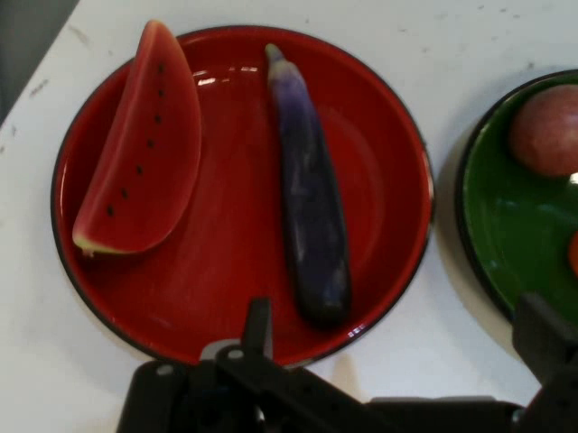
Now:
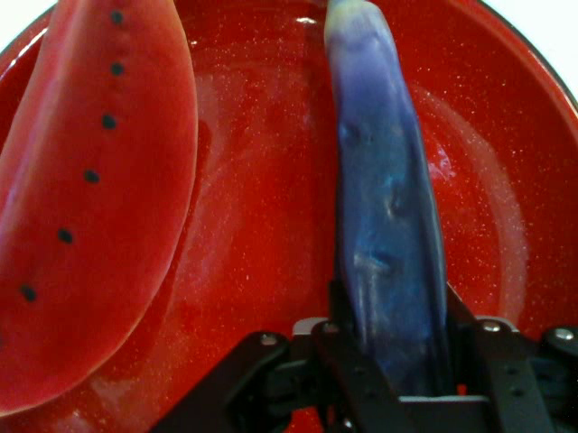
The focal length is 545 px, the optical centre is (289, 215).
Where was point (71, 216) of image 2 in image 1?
[140, 162]
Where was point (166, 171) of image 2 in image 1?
[184, 150]
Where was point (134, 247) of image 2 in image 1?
[168, 187]
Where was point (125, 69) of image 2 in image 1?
[165, 94]
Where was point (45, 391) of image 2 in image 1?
[127, 247]
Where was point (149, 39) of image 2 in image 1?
[176, 80]
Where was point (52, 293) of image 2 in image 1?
[132, 198]
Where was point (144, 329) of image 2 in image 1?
[171, 242]
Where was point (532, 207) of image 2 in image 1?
[388, 169]
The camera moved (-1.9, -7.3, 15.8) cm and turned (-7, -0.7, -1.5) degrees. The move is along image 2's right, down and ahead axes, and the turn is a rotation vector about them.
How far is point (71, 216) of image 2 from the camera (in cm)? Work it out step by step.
In image 1: (140, 162)
Lens distortion: small
With the camera's turn undone = (140, 162) rotated by (7, 0.7, 1.5) degrees = (147, 90)
Parallax in y = 90 - 216 = -126 px
Pixels from centre = 90 - 215 = -125 px
Depth = (focal length * move down - pixels from centre * move ahead) / parallax = (545 * (-7.3) - (-125) * 15.8) / (-126) = (-3978.5 - (-1975)) / (-126) = -2003.5 / (-126) = 15.9 cm
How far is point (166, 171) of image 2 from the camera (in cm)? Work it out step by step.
In image 1: (184, 150)
Lens distortion: small
With the camera's turn undone = (184, 150) rotated by (7, 0.7, 1.5) degrees = (191, 79)
Parallax in y = 79 - 171 = -92 px
Pixels from centre = 79 - 215 = -136 px
Depth = (focal length * move down - pixels from centre * move ahead) / parallax = (545 * (-7.3) - (-136) * 15.8) / (-92) = (-3978.5 - (-2148.8)) / (-92) = -1829.7 / (-92) = 19.9 cm
